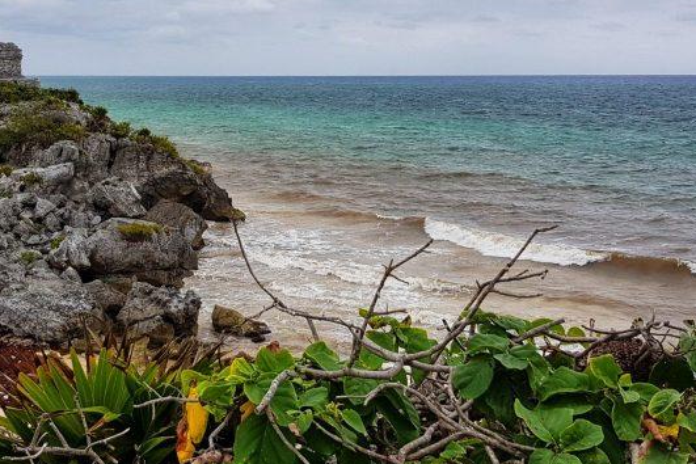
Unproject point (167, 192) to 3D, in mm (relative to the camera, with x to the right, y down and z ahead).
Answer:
(-6262, -1381, 24798)

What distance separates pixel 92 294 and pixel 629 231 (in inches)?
712

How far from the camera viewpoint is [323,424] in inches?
91.0

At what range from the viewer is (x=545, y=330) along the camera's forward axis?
2489 millimetres

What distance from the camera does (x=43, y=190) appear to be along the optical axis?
19.7 meters

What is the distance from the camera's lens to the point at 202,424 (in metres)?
2.31

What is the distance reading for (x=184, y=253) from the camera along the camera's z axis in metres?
19.4

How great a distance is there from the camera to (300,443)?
2299mm

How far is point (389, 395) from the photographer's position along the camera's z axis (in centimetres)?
236

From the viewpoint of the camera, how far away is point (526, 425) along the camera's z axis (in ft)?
7.53

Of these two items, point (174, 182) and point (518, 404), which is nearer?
point (518, 404)

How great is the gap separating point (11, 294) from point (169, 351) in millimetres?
11583

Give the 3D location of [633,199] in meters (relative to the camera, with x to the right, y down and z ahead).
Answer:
(11.37, -1.36, 30.95)

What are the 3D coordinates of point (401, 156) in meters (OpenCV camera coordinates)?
(3.13, -4.59, 44.73)

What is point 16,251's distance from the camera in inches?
650

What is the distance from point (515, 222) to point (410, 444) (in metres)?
25.4

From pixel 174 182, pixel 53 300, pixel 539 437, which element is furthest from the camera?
pixel 174 182

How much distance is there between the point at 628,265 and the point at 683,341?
2002 centimetres

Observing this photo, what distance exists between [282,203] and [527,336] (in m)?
28.6

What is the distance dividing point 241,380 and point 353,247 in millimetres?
21001

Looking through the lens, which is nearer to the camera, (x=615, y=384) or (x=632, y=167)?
(x=615, y=384)

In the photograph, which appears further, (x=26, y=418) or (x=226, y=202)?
(x=226, y=202)

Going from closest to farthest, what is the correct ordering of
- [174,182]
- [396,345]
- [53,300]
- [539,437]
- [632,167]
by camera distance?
1. [539,437]
2. [396,345]
3. [53,300]
4. [174,182]
5. [632,167]
